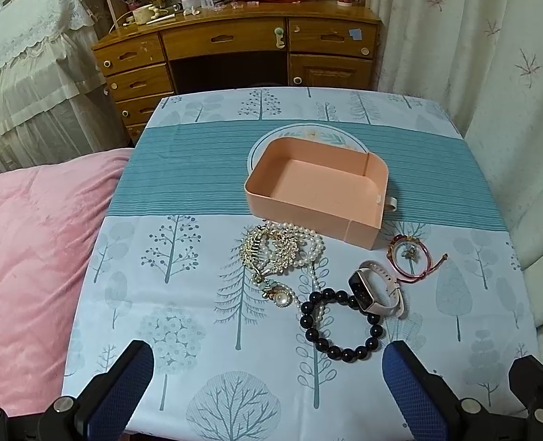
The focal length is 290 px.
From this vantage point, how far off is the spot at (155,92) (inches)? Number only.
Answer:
46.1
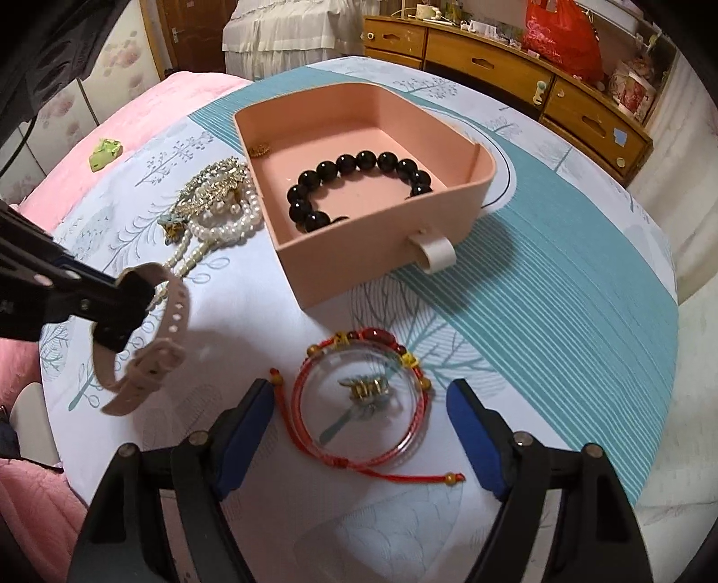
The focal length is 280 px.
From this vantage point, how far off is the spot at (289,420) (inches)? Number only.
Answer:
4.5
